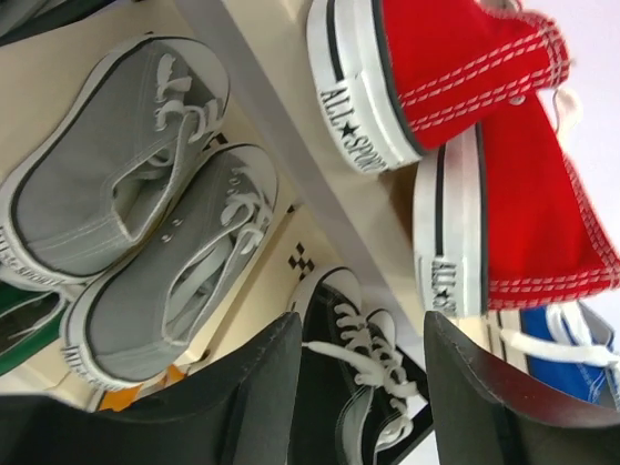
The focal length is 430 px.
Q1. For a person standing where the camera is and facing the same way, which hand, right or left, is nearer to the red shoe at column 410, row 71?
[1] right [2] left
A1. 1

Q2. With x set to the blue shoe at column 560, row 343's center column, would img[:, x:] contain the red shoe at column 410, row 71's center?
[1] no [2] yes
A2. 1

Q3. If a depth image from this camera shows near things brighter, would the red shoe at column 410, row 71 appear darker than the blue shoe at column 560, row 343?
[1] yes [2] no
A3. 2

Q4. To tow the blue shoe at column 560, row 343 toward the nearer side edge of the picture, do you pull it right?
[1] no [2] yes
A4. 2

